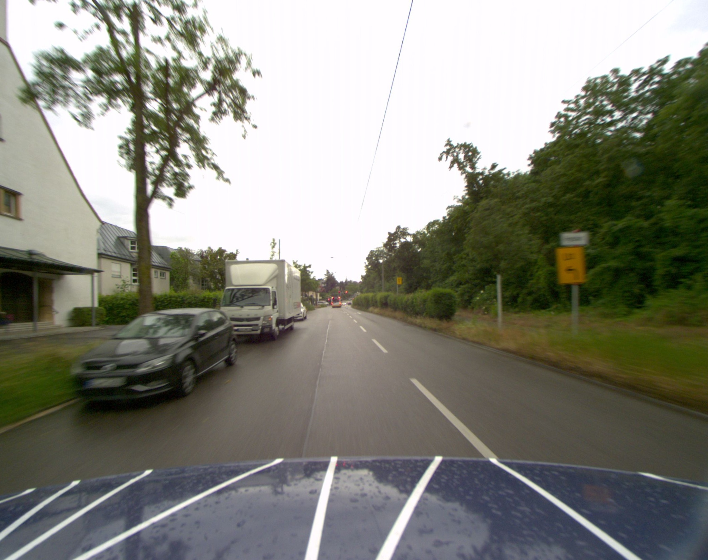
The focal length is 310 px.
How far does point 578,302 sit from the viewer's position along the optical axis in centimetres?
1701

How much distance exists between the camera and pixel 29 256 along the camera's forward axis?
12.3 metres

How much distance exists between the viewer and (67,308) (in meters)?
15.8

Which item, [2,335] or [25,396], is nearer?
[25,396]

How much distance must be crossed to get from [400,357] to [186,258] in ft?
102

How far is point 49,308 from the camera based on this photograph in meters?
14.7

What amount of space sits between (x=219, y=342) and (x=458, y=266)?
89.3 feet

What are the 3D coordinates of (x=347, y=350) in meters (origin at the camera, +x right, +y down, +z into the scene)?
(-0.26, 2.31, 9.85)

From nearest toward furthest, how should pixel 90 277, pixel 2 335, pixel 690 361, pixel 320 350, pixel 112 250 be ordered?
pixel 690 361 < pixel 320 350 < pixel 2 335 < pixel 90 277 < pixel 112 250

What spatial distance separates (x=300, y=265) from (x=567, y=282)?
4446 cm

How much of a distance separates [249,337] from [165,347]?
263 inches

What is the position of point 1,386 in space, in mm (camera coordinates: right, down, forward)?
(-5086, 1524, 4033)

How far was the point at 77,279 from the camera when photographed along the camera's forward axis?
16612 millimetres

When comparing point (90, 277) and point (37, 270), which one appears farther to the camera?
point (90, 277)

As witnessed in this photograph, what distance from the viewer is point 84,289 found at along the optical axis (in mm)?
17060

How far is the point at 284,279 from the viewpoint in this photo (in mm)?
12903

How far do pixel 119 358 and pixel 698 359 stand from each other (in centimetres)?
900

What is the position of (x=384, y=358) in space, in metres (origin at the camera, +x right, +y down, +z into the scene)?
(0.80, 2.16, 8.41)

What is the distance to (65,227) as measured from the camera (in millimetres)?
16078

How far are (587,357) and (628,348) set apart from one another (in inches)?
36.0

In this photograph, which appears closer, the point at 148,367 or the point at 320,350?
the point at 148,367

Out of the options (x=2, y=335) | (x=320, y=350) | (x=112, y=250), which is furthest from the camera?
(x=112, y=250)

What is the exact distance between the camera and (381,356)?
28.8 ft
